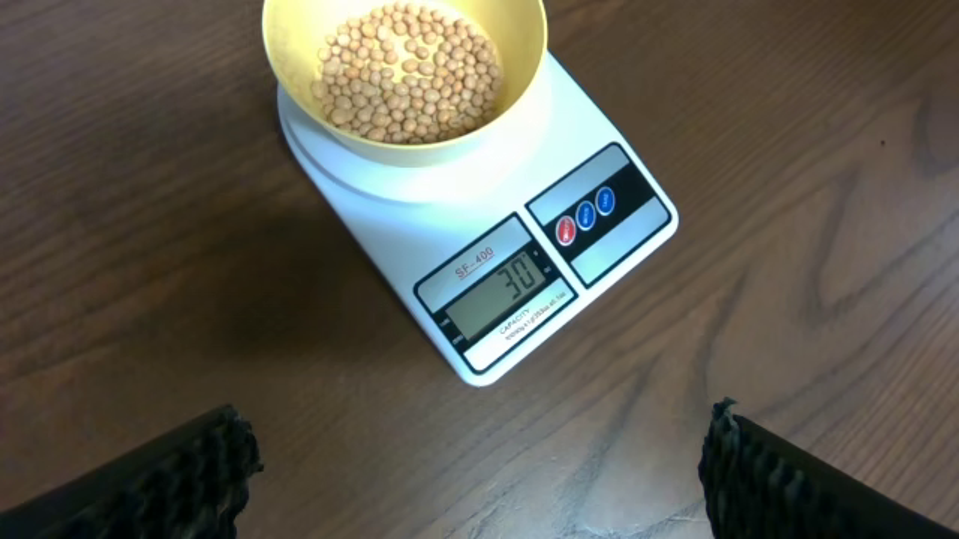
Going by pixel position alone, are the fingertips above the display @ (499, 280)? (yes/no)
No
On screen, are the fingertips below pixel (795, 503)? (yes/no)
No
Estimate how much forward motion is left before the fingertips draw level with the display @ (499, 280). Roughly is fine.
~15 centimetres
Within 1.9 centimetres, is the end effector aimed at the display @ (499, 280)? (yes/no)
No
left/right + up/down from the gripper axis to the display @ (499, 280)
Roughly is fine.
1 centimetre to the right and 4 centimetres down
